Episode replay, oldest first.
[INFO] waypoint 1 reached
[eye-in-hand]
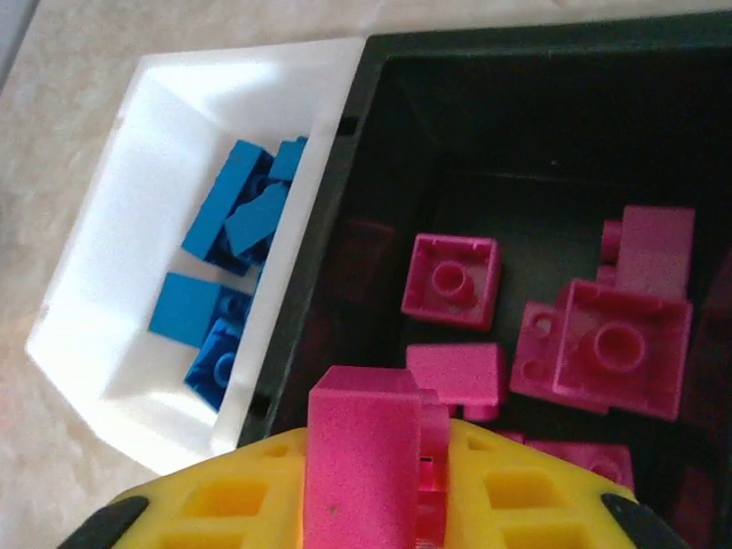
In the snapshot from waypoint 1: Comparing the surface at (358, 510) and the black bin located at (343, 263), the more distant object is the black bin located at (343, 263).
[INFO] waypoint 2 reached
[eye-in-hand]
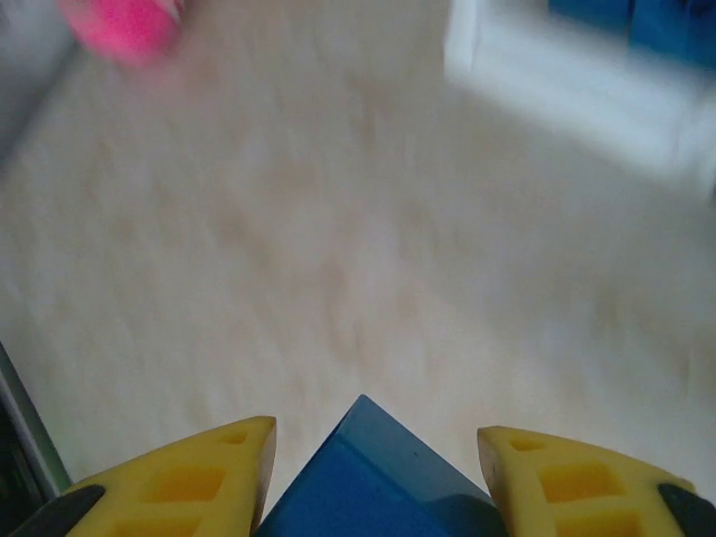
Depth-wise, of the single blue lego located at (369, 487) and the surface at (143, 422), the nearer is the single blue lego located at (369, 487).
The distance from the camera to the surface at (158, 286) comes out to 11.4 inches.
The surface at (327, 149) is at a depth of 10.2 inches.
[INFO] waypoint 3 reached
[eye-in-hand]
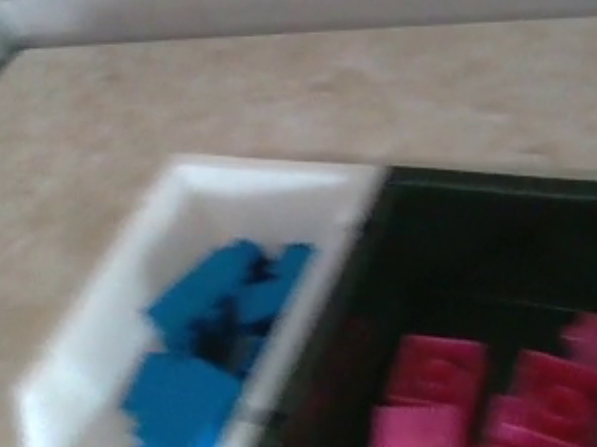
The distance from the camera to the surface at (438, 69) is 19.8 inches.
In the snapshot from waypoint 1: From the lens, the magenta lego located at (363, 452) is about 2.7 inches away.
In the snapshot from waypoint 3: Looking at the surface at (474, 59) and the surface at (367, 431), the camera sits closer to the surface at (367, 431).
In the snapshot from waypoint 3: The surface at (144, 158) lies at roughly 22.0 inches from the camera.
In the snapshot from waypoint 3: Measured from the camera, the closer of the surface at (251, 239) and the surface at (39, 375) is the surface at (39, 375).
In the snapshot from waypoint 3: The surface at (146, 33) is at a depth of 27.7 inches.
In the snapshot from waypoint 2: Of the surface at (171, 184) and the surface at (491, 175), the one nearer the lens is the surface at (491, 175).
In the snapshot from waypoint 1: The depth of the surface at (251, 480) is 2.7 inches.
